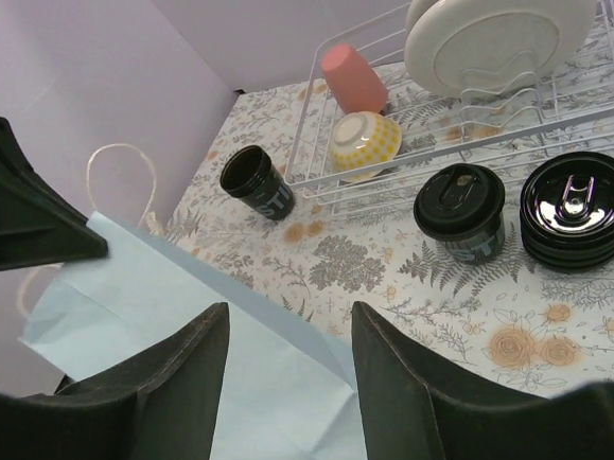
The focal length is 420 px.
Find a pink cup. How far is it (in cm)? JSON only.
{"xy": [357, 89], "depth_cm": 63.6}
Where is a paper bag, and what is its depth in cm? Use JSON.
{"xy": [288, 449], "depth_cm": 28.7}
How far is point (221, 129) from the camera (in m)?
1.001
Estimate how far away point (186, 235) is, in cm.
86.3
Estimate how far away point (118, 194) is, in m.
0.879
